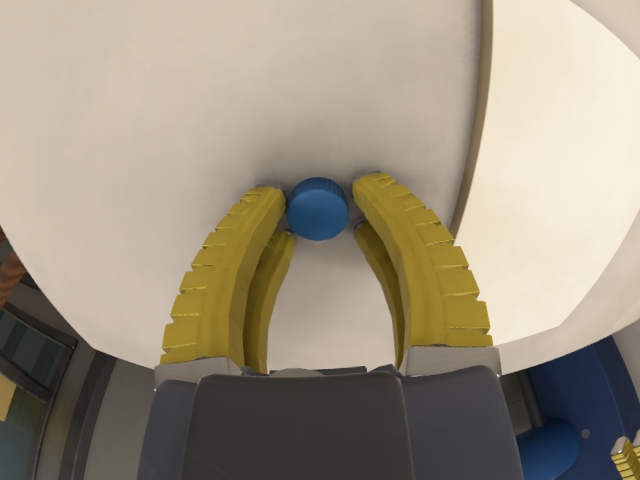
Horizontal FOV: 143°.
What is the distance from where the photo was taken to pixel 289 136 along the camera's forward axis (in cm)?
12.2

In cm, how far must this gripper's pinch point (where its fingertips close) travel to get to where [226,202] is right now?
5.8

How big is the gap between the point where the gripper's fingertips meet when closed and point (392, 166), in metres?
0.049

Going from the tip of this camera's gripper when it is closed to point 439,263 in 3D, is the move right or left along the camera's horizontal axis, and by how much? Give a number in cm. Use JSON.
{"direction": "right", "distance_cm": 3.8}

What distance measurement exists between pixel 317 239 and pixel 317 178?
0.035 metres

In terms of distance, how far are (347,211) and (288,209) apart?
0.102 feet

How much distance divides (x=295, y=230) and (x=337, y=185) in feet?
0.112

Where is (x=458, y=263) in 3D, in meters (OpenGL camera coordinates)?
(0.045, -0.008, -0.075)

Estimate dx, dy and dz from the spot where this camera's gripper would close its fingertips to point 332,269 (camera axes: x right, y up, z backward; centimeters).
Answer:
(0.8, -3.5, -3.7)

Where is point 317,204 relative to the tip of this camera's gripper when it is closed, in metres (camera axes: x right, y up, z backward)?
(-0.002, 0.004, 0.015)

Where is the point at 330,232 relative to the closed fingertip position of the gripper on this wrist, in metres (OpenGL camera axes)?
(0.005, -0.010, 0.004)

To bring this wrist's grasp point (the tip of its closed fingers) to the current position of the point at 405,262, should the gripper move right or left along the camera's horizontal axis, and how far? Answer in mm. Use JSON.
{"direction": "right", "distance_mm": 27}

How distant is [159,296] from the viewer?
0.695ft

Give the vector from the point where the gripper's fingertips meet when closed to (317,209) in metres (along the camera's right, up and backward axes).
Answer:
(-0.002, 0.002, 0.013)

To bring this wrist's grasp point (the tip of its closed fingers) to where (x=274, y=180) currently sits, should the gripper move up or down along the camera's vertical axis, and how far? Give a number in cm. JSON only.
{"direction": "up", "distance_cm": 1.9}

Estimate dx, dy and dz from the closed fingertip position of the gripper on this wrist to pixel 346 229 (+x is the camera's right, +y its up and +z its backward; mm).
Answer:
(16, -7, -14)

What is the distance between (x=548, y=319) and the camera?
9.46 inches

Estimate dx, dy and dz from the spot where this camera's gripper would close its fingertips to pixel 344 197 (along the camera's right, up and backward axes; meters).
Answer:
(0.012, 0.009, 0.011)

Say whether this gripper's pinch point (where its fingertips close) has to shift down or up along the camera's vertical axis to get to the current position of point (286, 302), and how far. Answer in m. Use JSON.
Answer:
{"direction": "down", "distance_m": 0.066}

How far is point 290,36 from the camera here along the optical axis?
0.089m
